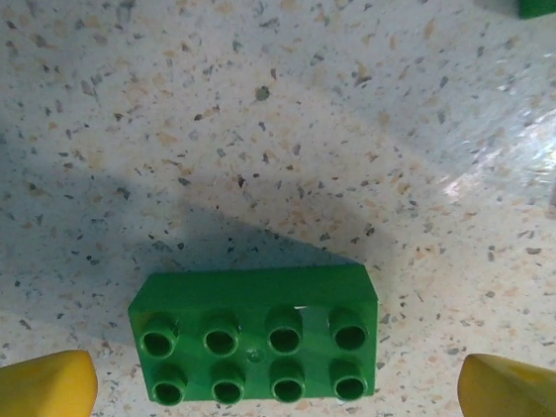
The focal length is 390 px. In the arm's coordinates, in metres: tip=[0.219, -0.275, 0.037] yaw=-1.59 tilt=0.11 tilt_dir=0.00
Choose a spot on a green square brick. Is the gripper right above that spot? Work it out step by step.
Green square brick: pixel (286, 336)
Where the gripper would land: (275, 359)
Offset right in the picture ≈ 0.003 m
Offset up in the picture ≈ 0.006 m
Picture right, in the arm's axes = (cos(yaw), sin(yaw)) = (cos(-1.59), sin(-1.59)) = (-0.019, -1.000)
Picture up, in the arm's axes = (-sin(yaw), cos(yaw)) = (1.000, -0.019)
Move = offset right × picture right + offset up × picture up = 0.003 × (-0.019, -1.000) + 0.006 × (1.000, -0.019) = (0.006, -0.003) m
New position = tip + move = (0.219, -0.275) + (0.006, -0.003) = (0.225, -0.278) m
Distance to move = √(0.006² + (-0.003)²) = 0.007 m
Lined up (within 0.02 m)? 0.007 < 0.02, so yes
